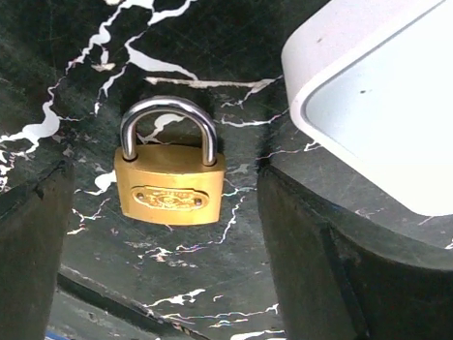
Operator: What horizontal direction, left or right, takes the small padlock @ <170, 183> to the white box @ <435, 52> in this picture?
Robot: right
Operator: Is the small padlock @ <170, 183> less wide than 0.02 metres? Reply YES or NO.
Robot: NO
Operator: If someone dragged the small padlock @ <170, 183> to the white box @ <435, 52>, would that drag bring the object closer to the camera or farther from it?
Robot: closer
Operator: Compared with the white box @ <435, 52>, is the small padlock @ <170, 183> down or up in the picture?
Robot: down
